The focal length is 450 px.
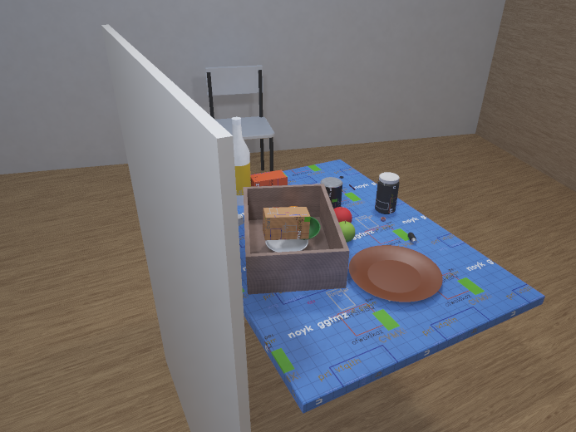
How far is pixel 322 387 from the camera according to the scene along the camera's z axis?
0.914 m

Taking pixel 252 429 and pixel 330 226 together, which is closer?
pixel 330 226

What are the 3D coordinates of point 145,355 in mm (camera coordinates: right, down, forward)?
(-643, 635, 2039)

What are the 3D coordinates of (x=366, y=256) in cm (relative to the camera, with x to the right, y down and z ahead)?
(22.7, 11.7, 128.7)

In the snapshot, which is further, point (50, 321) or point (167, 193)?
point (50, 321)

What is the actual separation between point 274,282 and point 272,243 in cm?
20.9

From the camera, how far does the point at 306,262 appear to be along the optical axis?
1.128 m

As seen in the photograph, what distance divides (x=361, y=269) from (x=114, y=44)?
2.880 feet

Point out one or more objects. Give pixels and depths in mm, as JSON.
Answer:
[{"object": "plate", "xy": [396, 273], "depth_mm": 1232}, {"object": "jar", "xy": [386, 193], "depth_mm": 1474}, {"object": "bottle", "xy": [240, 160], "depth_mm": 1483}, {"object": "box", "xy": [286, 223], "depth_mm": 1246}]

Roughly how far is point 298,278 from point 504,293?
54.1cm

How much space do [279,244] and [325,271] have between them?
0.784 ft

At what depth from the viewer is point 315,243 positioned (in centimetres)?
135.9

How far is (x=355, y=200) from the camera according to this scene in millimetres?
1604

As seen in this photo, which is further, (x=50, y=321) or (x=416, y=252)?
(x=50, y=321)

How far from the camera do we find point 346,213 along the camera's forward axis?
1404mm

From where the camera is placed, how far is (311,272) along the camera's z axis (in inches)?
45.11

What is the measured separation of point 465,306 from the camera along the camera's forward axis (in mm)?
1125

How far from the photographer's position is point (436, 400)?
183.4cm
